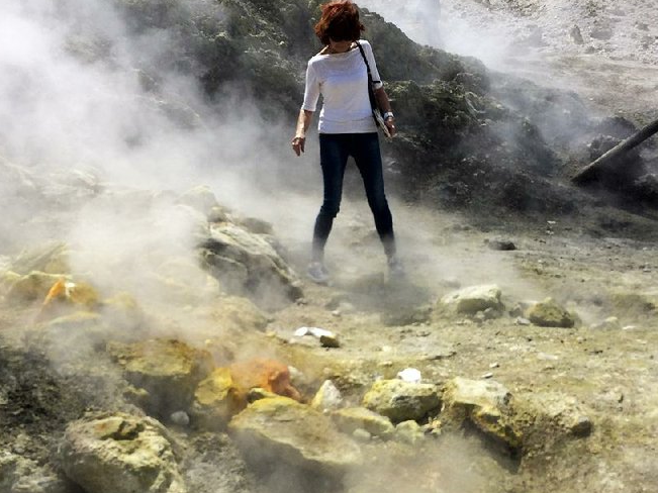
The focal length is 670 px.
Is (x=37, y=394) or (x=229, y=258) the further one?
(x=229, y=258)

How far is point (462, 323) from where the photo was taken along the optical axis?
135 inches

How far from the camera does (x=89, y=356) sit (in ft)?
7.89

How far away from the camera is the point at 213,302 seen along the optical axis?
3278 millimetres

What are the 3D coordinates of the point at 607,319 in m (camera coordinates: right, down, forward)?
(1.48, 0.39, 3.56)

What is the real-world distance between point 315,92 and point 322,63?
16 centimetres

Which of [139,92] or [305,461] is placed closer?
[305,461]

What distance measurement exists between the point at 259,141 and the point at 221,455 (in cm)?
418

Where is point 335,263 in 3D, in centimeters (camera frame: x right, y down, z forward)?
(4, 11, 453)

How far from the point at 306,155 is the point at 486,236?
184cm

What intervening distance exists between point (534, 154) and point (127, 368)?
567 centimetres

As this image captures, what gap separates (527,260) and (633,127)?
3.94 meters

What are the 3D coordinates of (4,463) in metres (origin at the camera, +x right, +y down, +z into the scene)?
(-0.94, 0.63, 1.95)

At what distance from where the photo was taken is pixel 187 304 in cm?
319

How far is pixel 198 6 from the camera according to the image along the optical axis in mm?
6662

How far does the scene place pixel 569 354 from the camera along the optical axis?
115 inches

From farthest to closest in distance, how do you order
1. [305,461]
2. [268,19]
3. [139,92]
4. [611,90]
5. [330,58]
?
[611,90], [268,19], [139,92], [330,58], [305,461]

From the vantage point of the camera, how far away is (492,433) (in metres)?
2.32

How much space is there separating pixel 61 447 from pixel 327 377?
3.64 feet

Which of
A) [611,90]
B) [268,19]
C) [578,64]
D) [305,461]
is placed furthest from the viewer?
[578,64]

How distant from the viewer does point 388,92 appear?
6753 mm

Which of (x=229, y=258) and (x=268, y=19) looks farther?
(x=268, y=19)

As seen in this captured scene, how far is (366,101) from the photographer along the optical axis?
3752 millimetres
